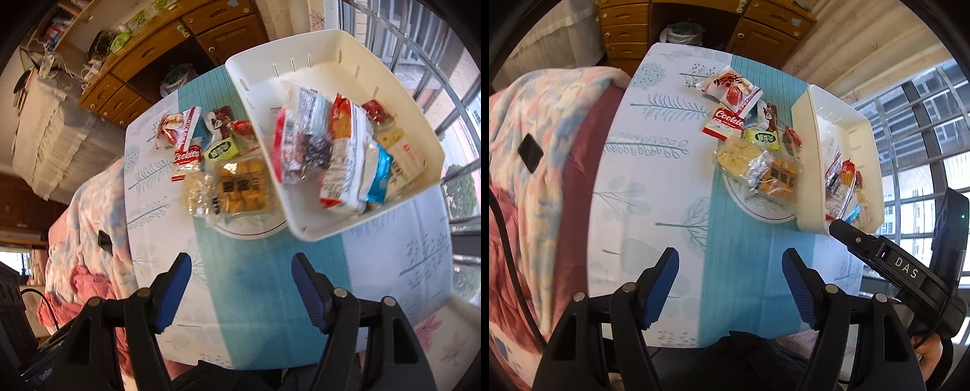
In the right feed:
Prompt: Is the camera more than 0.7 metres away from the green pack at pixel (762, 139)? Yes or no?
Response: No

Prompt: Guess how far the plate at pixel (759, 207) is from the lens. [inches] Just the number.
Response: 13.4

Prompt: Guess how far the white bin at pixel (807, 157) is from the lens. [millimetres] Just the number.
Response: 325

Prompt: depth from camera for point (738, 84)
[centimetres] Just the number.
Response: 29.0

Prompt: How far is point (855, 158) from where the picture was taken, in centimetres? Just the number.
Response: 43.8

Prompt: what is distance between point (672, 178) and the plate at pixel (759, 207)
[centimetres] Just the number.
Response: 16.5

